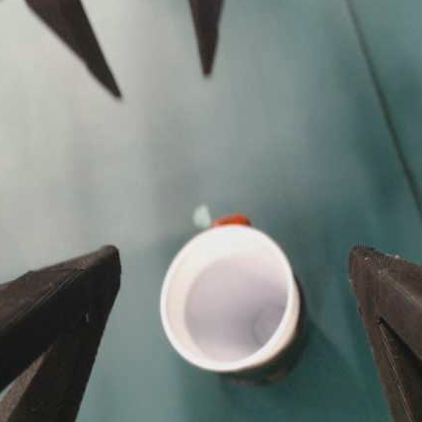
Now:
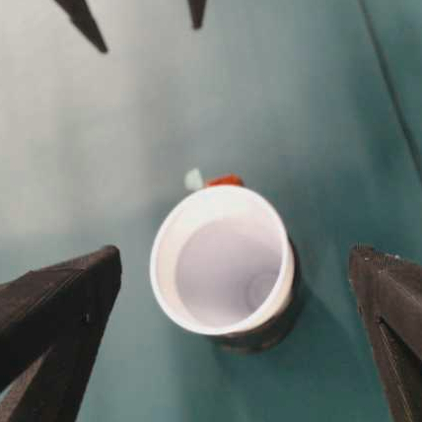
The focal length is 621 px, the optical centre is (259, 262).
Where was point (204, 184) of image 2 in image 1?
[212, 223]
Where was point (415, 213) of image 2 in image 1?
[417, 250]
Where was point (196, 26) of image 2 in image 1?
[206, 73]
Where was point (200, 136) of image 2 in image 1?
[209, 176]
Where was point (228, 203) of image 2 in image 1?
[236, 242]
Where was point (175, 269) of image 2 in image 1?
[185, 305]
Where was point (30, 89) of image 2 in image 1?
[45, 131]
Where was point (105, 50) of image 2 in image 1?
[119, 96]
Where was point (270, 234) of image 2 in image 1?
[277, 272]
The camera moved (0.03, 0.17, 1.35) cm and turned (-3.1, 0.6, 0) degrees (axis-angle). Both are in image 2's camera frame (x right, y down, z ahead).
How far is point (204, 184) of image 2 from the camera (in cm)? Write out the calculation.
In image 1: (212, 223)
Lens distortion: small
With the camera's turn undone = (212, 223) rotated by (3.1, -0.6, 0) degrees = (205, 189)
Disparity in y = 189 - 184 = 5 px, too small to triangulate
Depth by eye: about 44.0 cm
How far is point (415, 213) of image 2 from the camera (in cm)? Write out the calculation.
In image 1: (417, 250)
Lens distortion: small
With the camera's turn undone = (417, 250) rotated by (3.1, -0.6, 0) degrees = (410, 216)
Disparity in x = 410 - 415 = -5 px, too small to triangulate
Depth by eye: about 41.5 cm
